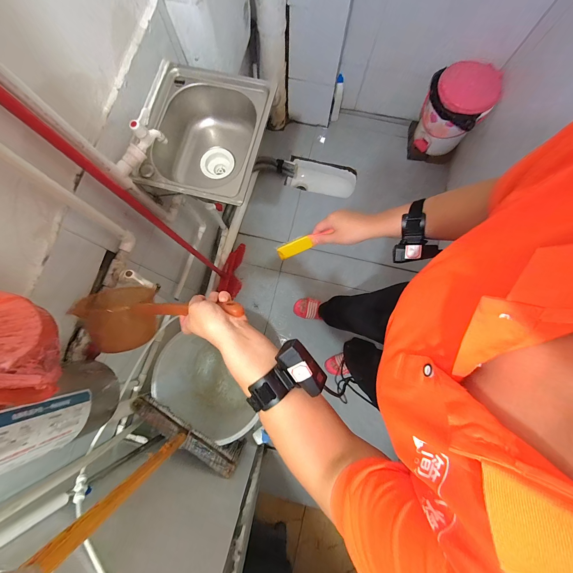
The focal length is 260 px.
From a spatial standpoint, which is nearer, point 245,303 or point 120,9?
point 120,9

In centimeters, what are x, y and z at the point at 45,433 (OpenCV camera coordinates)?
(-37.3, 22.7, 40.9)

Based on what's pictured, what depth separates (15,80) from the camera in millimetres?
399

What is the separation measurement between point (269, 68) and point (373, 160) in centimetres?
72.3

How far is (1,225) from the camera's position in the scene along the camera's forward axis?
0.462 metres

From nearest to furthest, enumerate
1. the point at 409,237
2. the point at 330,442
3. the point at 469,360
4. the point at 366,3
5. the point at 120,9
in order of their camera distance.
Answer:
1. the point at 469,360
2. the point at 330,442
3. the point at 409,237
4. the point at 120,9
5. the point at 366,3

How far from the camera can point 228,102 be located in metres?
0.764

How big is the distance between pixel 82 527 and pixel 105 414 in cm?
23.6

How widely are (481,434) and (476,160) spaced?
1667mm

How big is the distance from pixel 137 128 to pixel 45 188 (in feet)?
0.777

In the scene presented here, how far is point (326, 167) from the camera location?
5.187 ft

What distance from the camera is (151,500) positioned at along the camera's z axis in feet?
2.171

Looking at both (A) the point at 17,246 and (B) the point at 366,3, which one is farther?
(B) the point at 366,3

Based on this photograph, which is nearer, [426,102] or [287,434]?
[287,434]

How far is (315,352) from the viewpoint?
1.378 metres

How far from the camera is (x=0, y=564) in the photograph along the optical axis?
457mm

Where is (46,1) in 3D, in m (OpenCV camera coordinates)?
(-0.423, -0.502, 0.465)

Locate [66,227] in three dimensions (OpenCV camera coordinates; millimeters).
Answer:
(-470, -127, 564)

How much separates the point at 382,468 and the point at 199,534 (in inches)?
23.70

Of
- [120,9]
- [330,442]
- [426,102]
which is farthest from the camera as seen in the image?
[426,102]

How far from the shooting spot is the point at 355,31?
4.012 feet

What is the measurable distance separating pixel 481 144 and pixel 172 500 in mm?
1862

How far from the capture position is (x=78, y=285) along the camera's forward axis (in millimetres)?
676
